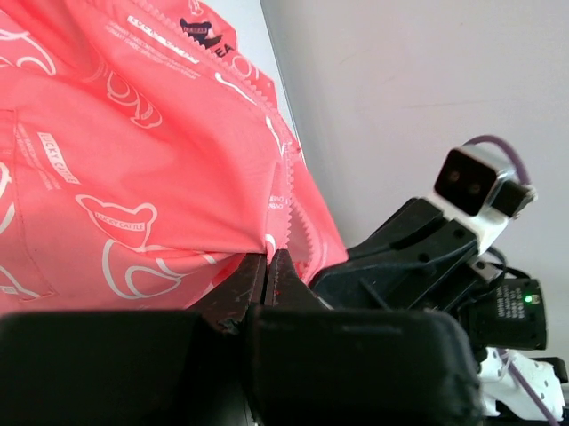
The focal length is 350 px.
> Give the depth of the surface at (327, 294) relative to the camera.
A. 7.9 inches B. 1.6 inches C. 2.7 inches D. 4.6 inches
A
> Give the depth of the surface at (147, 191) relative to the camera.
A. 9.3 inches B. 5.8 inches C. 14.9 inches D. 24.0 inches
B
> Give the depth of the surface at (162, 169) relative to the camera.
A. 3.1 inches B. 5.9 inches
B
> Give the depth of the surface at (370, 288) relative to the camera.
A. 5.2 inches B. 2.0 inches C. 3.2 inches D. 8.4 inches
D
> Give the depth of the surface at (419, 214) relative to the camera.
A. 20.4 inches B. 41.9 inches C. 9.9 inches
C
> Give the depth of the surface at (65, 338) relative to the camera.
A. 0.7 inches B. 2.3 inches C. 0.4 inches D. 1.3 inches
D
